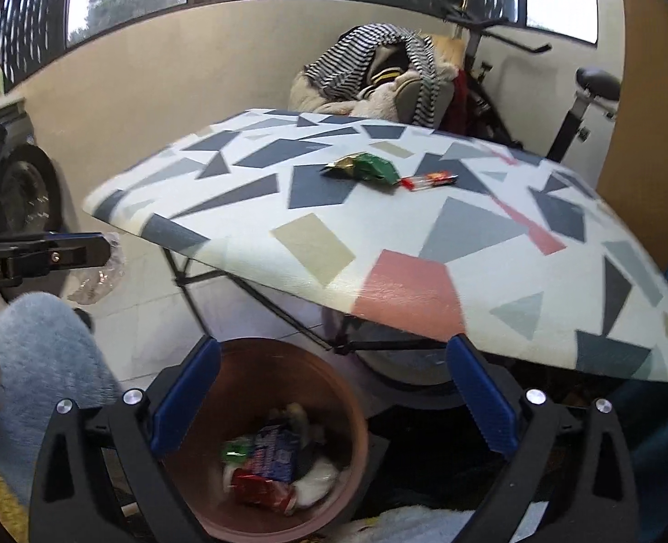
For the blue packet at (273, 454) versus the patterned table at (316, 241), closer to the camera is the patterned table.
From the lens, the small red wrapper at (431, 180) is about 34.1 centimeters away.
Measured from the camera, the closer of the red crushed can at (261, 489) and the spot at pixel (127, 249) is the red crushed can at (261, 489).
The distance from the camera to the bin at (334, 402) is 34.3 centimeters.
When the spot at pixel (301, 217) and the spot at pixel (244, 256) are compared by camera distance, the farther is the spot at pixel (301, 217).
